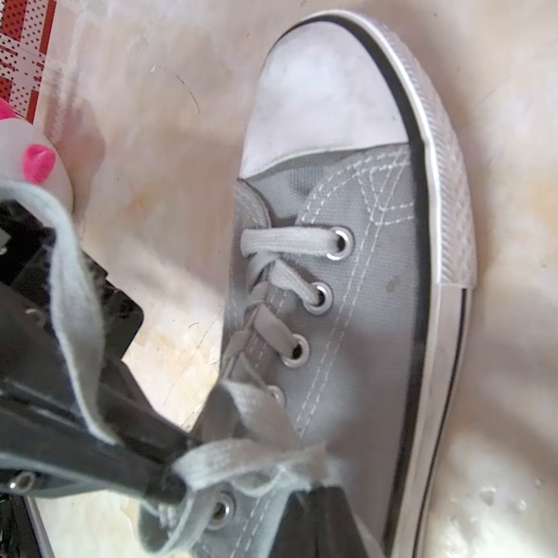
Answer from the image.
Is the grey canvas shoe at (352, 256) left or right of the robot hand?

Right

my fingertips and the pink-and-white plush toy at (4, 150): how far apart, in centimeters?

37.8 cm

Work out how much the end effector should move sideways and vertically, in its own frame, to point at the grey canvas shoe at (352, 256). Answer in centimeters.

Right: 1.1 cm; up: 4.8 cm

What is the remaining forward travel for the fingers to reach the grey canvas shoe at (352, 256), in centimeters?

4.4 cm

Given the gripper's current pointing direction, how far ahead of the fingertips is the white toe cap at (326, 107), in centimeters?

6.8 cm

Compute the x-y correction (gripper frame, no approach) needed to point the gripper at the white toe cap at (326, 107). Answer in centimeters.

Right: 0.3 cm; up: 8.4 cm

